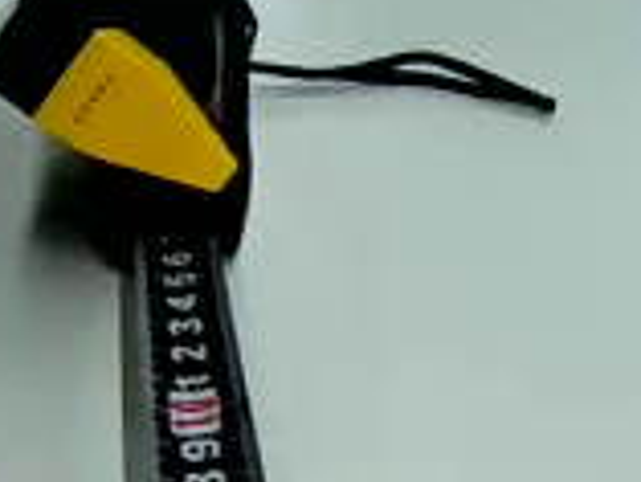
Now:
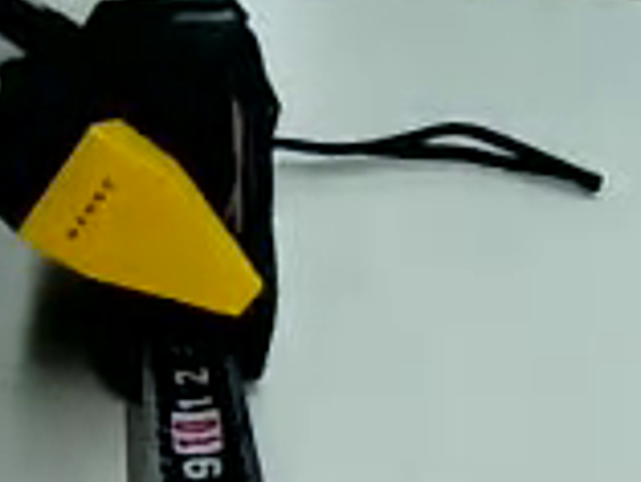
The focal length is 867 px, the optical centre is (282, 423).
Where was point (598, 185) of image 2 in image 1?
[553, 109]
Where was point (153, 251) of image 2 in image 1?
[145, 135]
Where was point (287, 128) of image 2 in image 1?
[269, 52]
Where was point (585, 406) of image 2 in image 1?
[532, 287]
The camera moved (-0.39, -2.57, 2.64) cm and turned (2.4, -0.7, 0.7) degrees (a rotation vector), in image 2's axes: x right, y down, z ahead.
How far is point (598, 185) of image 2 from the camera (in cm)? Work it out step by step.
Match in image 1: (553, 109)
Lens distortion: too large to triangulate
Depth ≈ 30.0 cm
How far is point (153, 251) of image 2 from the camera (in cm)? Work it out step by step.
Match in image 1: (145, 135)
Lens distortion: too large to triangulate
Depth ≈ 17.7 cm
